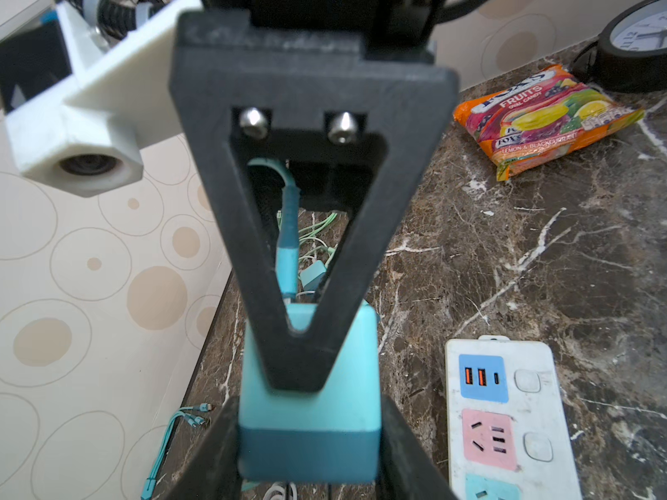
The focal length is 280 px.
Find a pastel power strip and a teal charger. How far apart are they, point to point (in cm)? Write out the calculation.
Pastel power strip: pixel (510, 455), depth ≈ 20.5 cm
Teal charger: pixel (310, 436), depth ≈ 7.5 cm
Gap in the image plane ≈ 17.5 cm
Depth gap = 20.5 - 7.5 = 13.0 cm
Straight-line distance = sqrt(gap in the image plane^2 + depth gap^2) = sqrt(17.5^2 + 13.0^2) = 21.8 cm
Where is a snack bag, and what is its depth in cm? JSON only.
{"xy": [533, 122], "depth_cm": 33.0}
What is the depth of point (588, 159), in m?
0.306
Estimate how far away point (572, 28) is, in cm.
43.5
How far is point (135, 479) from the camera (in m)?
0.432
